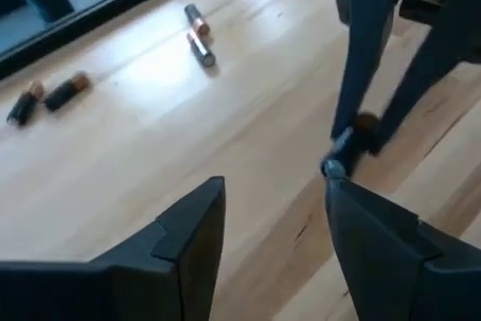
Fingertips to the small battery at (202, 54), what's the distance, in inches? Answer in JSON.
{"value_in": 9}
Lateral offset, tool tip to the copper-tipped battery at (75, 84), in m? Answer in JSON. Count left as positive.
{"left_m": 0.18}
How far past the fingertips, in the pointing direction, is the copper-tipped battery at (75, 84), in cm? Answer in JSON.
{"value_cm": 23}
